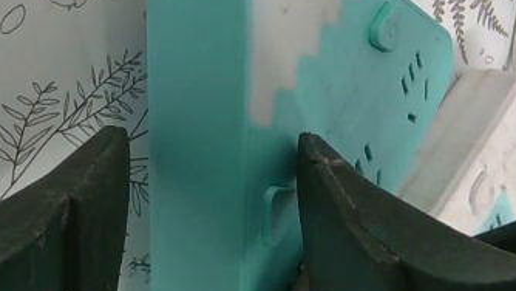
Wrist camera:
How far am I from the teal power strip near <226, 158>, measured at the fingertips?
Around 0.014 m.
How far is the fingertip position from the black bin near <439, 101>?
I can't find the black bin in this picture.
